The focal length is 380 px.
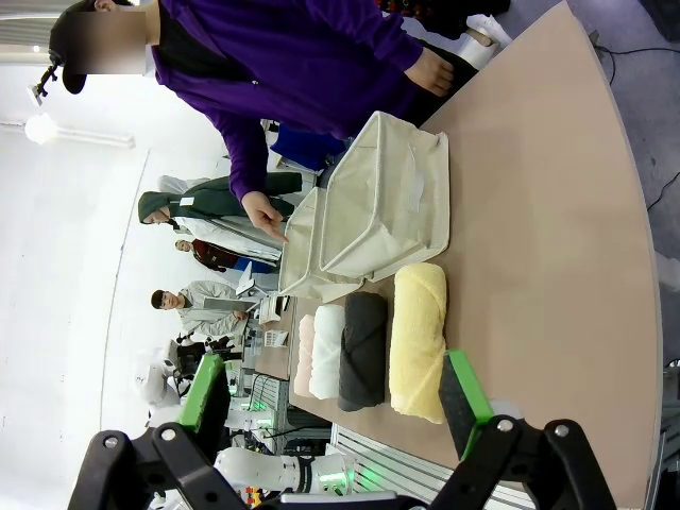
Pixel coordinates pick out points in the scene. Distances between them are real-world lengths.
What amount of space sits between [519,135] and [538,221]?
13.0 cm

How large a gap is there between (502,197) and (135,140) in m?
6.485

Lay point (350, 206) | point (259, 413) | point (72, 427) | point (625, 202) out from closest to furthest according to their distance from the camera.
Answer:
point (625, 202)
point (350, 206)
point (259, 413)
point (72, 427)

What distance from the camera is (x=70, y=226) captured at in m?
4.893

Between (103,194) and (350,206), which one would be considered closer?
(350,206)

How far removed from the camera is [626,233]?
296 millimetres

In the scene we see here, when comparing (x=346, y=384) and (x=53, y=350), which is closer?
(x=346, y=384)

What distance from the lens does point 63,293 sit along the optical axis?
178.24 inches

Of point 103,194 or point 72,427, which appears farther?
point 103,194

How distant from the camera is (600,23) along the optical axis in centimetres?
108.1

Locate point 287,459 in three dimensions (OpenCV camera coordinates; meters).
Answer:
(-0.159, 0.580, 1.030)

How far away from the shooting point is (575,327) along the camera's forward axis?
0.339 meters

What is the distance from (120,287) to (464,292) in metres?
5.700

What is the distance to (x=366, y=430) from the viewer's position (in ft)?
2.344

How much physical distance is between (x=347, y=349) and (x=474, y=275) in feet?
0.920

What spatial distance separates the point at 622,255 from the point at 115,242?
620.0cm

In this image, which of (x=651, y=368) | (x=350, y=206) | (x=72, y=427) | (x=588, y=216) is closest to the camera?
(x=651, y=368)

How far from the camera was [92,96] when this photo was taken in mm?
4345

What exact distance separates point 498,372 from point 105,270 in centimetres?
589.7

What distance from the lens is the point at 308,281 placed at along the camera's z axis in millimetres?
863

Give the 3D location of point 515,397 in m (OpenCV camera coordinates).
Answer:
(0.200, 0.155, 0.393)

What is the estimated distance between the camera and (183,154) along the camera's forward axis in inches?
244.52

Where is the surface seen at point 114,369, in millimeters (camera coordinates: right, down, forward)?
(-3148, 1474, 4562)
